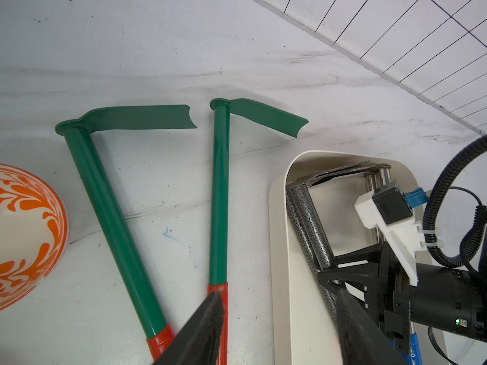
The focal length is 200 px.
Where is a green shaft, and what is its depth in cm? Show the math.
Position in the image: (77, 137)
Edges: (73, 127), (157, 333)
Span in the image = √((157 − 73)² + (333 − 127)²) = 222 px
Real span ≈ 22.2 cm
Depth = focal length × real span / span in the image = 200 × 22.2 / 222 = 20.0 cm
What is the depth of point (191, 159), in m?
0.283
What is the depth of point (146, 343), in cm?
22.8
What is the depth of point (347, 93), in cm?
42.9
